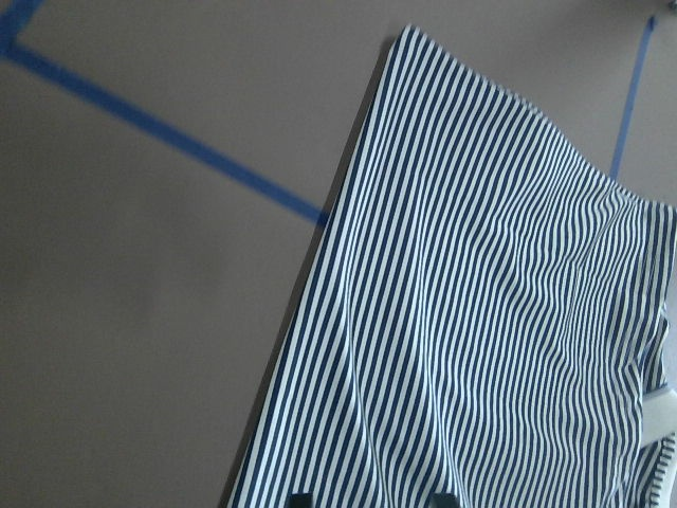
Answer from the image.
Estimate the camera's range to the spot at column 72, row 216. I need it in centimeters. 22.8 cm
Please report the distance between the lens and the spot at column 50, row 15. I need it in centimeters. 22.8 cm
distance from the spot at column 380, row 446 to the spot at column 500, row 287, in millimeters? 147 mm
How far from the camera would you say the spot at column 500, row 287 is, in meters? 0.361 m
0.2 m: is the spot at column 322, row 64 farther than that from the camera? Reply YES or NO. YES
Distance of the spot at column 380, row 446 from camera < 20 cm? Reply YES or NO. NO
